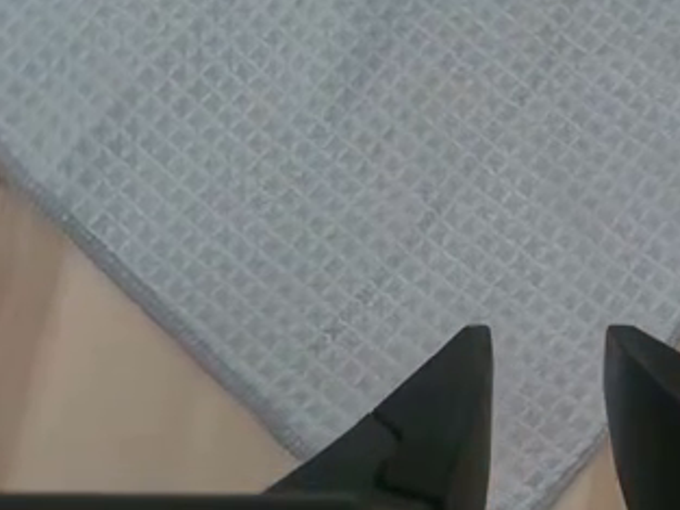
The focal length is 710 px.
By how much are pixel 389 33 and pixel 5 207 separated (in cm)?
13.9

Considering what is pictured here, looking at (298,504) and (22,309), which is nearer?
(298,504)

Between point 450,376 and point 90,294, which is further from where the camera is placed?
point 90,294

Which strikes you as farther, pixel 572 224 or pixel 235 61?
pixel 235 61

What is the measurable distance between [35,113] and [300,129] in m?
0.09

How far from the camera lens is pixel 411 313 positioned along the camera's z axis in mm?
230

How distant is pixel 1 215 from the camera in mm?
256

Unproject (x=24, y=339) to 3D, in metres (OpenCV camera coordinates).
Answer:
(-0.099, 0.027, 0.251)

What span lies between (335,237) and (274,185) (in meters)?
0.03

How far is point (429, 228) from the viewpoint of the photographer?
0.23m

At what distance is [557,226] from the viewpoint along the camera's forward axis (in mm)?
225

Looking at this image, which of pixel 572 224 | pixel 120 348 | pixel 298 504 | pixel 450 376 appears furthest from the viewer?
pixel 120 348

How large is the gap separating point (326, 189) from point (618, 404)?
0.16m

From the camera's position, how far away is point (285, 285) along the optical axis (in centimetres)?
23.8

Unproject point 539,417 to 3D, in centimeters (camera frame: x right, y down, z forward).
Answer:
(6.5, 5.3, 22.1)

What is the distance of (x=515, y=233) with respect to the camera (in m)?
0.23

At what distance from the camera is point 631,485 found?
0.282 feet

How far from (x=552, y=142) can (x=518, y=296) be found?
53mm

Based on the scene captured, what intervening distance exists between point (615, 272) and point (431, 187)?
0.222 ft

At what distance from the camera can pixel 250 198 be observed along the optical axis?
0.24m

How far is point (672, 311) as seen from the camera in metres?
0.22

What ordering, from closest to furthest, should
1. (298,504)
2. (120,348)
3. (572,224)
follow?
(298,504)
(572,224)
(120,348)

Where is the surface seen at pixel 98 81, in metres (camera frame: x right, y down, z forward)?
(-0.079, -0.059, 0.254)
